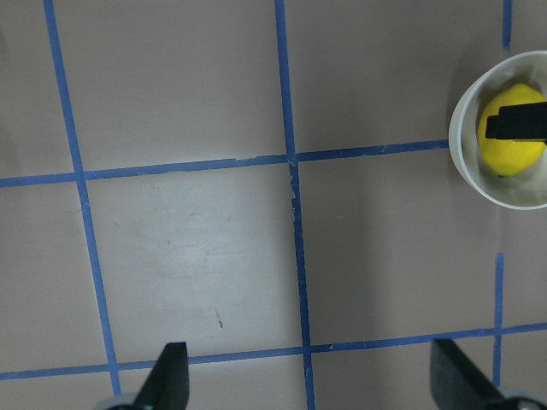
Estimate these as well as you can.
Query: Quick one: depth of the lemon? Reply in plain English.
Result: Depth: 40.3 centimetres.
Query: Is the lemon leftward or rightward of the gripper? Reply in plain English.
Result: That's right.
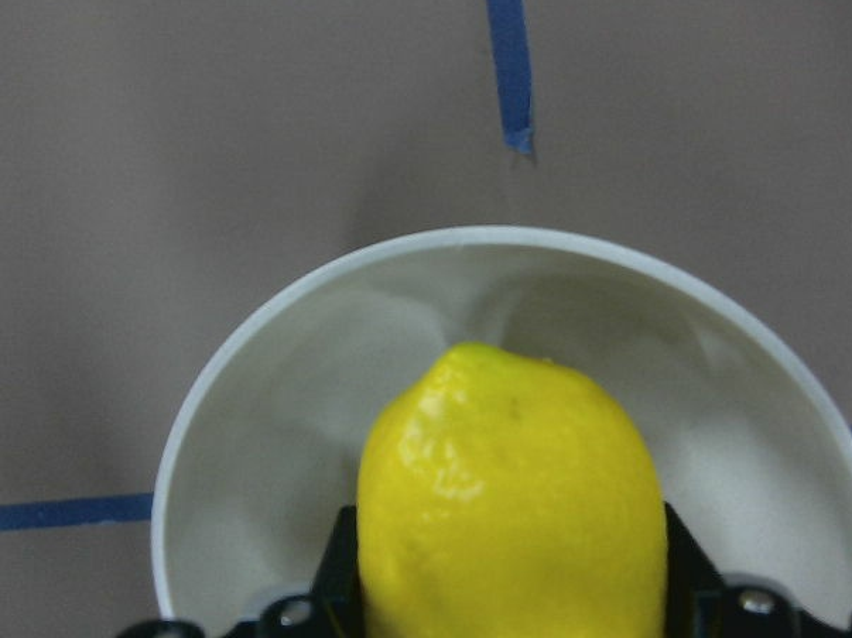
Query: Quick one: depth of the lemon? Reply in plain English.
Result: Depth: 11.5 centimetres.
Query: Is the bowl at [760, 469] leftward or rightward of the gripper? Reply in plain English.
Result: That's right.
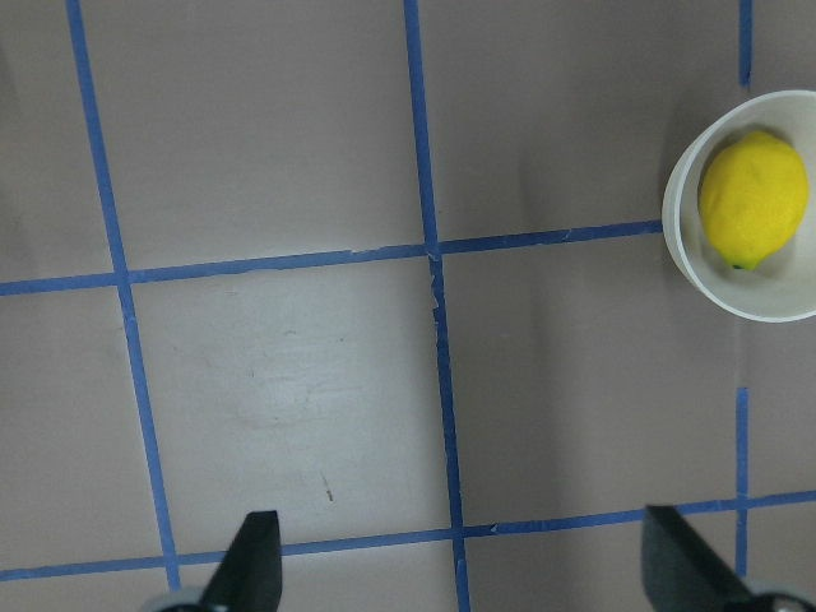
Query: Quick one: depth of the lemon? Reply in plain English.
Result: Depth: 39.7 centimetres.
Query: Is the lemon leftward or rightward of the gripper? Reply in plain English.
Result: That's right.
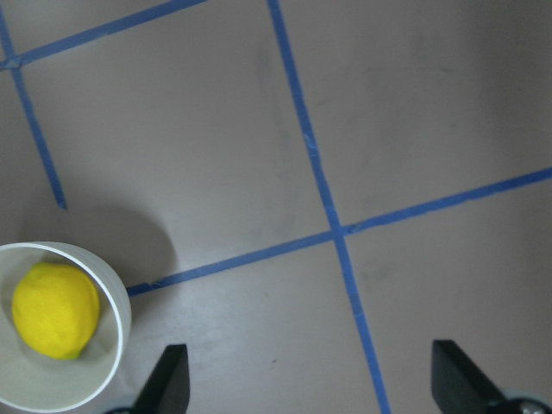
Query: Quick one: depth of the lemon? Reply in plain English.
Result: Depth: 34.0 centimetres.
Query: Is the lemon leftward or rightward of the gripper? Reply in plain English.
Result: That's left.
